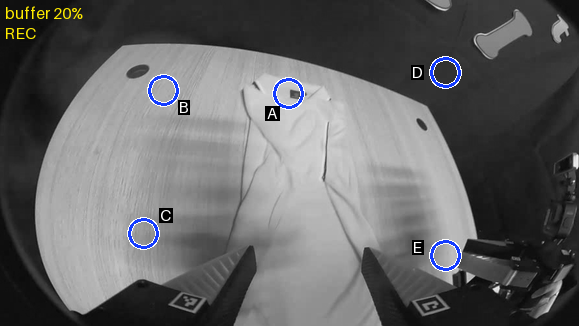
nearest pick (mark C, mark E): mark C
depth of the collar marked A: 46.8 cm
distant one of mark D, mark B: mark D
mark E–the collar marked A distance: 61.1 cm
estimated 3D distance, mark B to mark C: 32.5 cm
